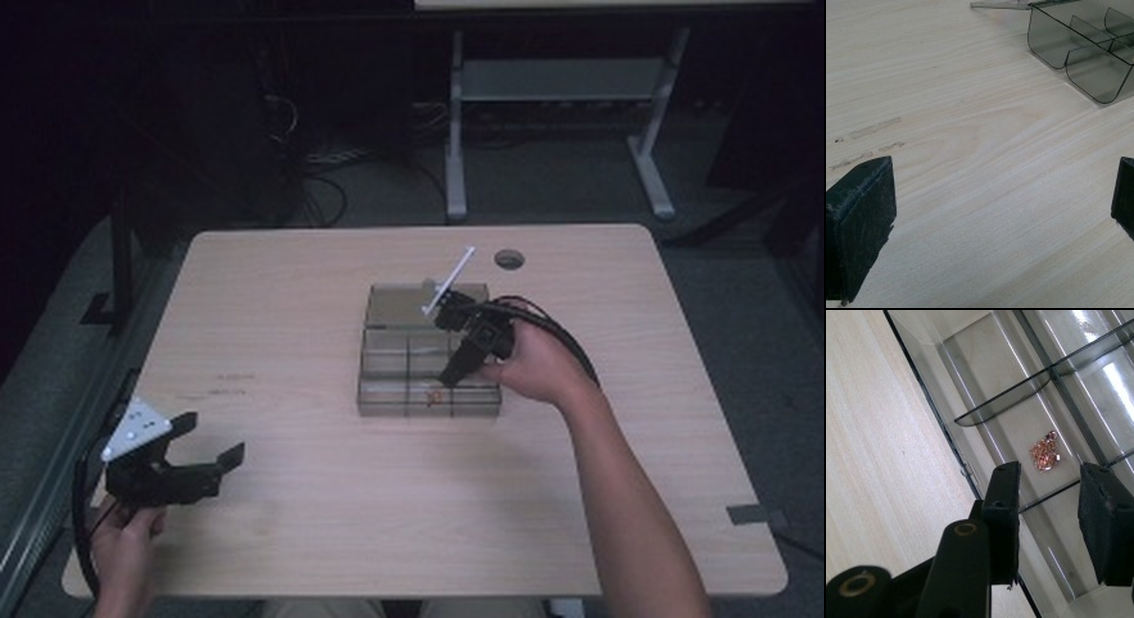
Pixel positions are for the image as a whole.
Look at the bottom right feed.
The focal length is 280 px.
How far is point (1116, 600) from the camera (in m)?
0.16
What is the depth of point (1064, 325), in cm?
16.9
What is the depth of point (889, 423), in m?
0.18
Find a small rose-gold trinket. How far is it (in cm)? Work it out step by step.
Position in the image: (1046, 450)
Opposite edges: (1035, 464), (1056, 443)
Apparent size = √((1056 - 1035)² + (464 - 443)²) = 30 px
Physical size ≈ 1.8 cm
Distance from the camera = focal length · physical size / apparent size = 280 · 1.8 / 30 = 16.8 cm
